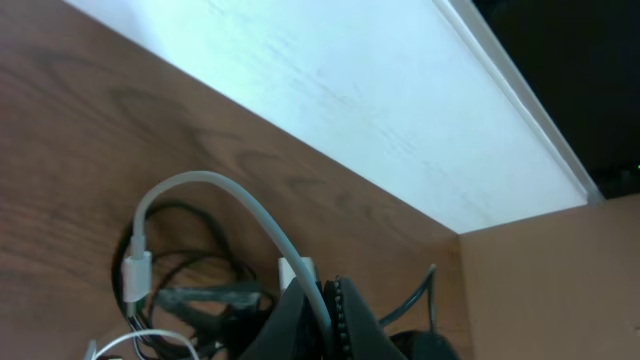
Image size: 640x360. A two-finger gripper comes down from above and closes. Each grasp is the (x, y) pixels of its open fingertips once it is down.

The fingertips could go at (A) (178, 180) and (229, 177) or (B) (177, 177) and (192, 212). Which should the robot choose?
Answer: A

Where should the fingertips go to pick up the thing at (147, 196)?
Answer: [[193, 169], [222, 186]]

